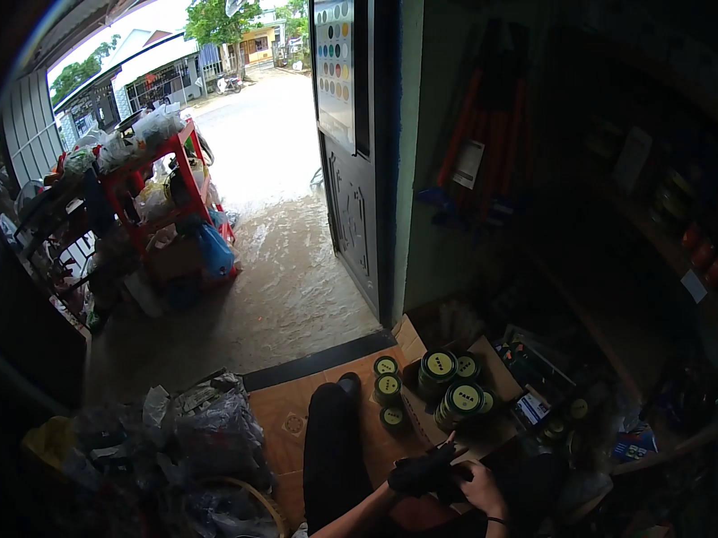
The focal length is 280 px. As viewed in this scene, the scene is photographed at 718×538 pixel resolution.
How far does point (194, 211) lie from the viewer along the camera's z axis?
1.223 metres

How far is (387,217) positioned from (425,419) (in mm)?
661

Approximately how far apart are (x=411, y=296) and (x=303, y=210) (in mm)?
1342

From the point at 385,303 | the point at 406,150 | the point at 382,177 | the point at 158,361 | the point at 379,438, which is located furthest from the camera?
the point at 158,361

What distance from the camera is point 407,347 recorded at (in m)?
1.036

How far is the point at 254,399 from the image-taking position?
1.071 m

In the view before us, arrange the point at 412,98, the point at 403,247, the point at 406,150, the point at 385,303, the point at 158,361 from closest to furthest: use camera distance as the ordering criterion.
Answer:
the point at 412,98, the point at 406,150, the point at 403,247, the point at 385,303, the point at 158,361

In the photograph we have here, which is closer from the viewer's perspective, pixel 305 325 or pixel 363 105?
pixel 363 105

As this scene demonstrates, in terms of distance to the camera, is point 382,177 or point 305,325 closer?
point 382,177

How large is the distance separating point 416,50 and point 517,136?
0.962 feet

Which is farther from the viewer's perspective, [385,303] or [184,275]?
[184,275]

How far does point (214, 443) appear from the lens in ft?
2.307

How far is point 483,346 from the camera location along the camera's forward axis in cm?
82.1

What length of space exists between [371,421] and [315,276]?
34.21 inches

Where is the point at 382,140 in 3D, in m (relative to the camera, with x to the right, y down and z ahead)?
(0.053, -0.335, 0.662)

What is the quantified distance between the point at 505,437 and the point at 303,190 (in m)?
2.201

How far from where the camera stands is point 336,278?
1560 millimetres

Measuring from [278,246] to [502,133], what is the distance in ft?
5.108

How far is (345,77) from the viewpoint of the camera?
2.126ft

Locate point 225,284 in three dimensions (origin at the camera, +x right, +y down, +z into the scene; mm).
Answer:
(-782, 82, 1483)

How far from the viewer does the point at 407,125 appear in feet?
1.856

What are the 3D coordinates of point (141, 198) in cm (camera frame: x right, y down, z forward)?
(-124.5, -40.0, 116.3)

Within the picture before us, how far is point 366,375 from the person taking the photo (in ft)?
3.701
